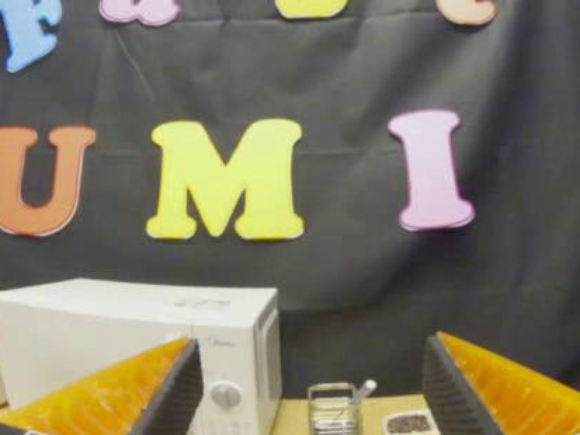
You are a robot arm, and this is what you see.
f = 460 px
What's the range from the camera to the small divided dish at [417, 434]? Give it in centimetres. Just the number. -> 60.4
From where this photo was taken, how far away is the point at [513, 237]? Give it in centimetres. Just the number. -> 97.4
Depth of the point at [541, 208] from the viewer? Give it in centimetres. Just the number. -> 96.0
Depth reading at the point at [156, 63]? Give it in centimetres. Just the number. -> 103.3
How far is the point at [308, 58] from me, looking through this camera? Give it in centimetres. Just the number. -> 103.7
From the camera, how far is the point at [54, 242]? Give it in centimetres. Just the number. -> 99.9
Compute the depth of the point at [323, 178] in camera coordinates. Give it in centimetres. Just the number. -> 102.7
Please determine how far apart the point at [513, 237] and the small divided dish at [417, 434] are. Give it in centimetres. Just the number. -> 59.6
